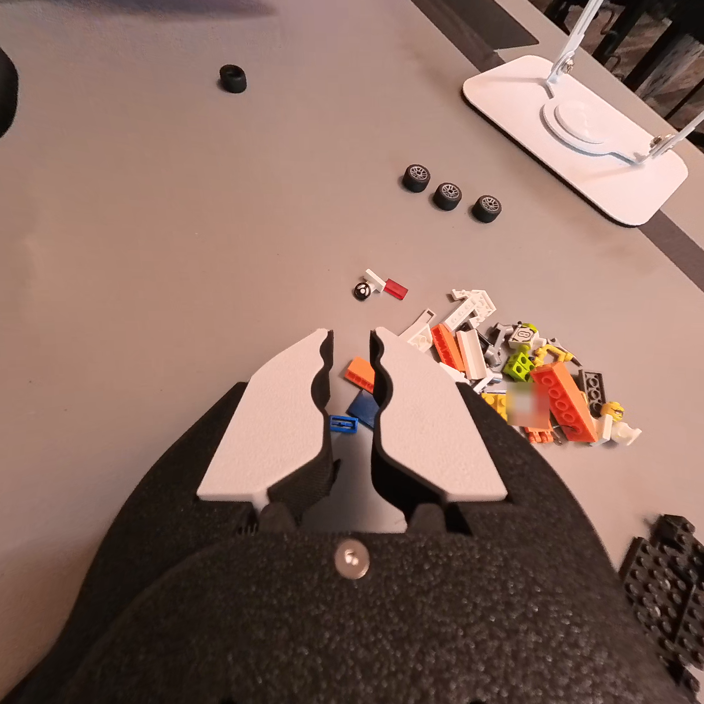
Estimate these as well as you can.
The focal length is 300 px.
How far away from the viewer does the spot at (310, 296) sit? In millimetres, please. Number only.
191
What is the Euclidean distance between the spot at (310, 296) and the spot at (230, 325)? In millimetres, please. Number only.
52
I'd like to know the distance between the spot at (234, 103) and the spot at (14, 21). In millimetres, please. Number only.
183
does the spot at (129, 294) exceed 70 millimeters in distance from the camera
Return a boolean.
True
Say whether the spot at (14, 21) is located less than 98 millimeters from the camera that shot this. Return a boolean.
False
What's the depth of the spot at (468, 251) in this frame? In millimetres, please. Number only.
228
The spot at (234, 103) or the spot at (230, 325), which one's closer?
spot at (230, 325)
